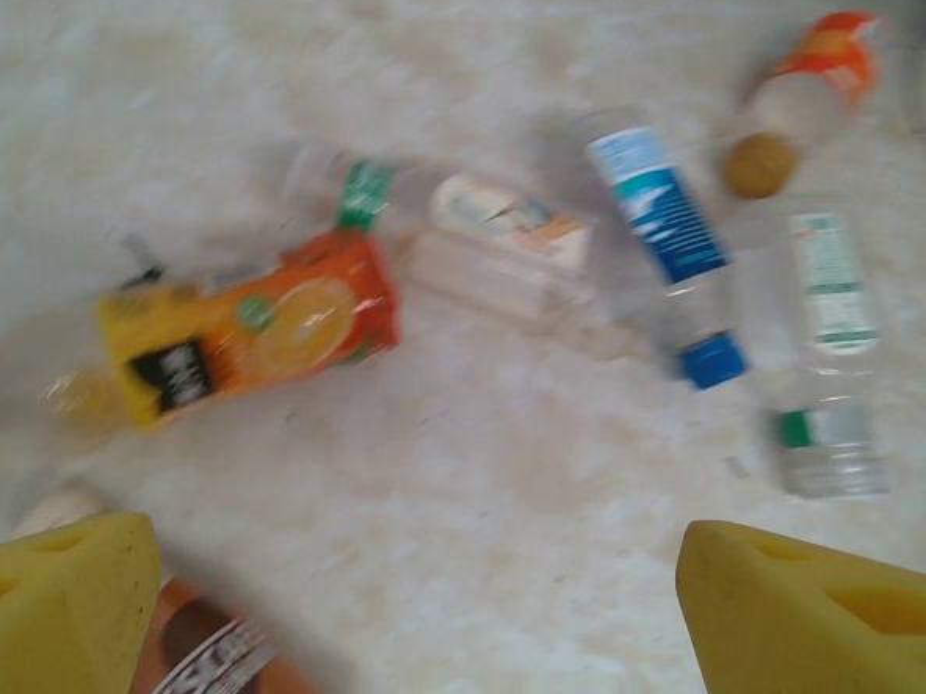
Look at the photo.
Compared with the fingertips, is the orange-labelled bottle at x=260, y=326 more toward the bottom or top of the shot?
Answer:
top
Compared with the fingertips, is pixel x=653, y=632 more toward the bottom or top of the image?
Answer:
bottom
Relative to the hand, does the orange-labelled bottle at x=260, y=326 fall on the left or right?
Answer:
left
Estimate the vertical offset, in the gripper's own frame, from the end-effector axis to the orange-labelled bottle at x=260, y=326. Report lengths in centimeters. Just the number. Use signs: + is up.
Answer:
-4.2
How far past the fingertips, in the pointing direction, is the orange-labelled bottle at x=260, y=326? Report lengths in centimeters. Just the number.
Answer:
16.1
